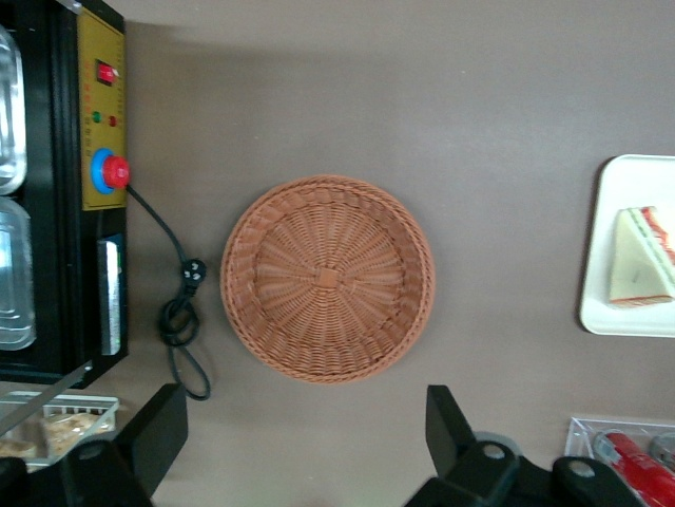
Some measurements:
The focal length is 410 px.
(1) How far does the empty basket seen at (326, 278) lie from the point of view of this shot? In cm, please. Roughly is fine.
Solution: 60 cm
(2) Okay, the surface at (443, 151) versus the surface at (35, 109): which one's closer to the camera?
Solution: The surface at (35, 109)
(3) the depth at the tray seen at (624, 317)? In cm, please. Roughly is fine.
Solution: 62 cm
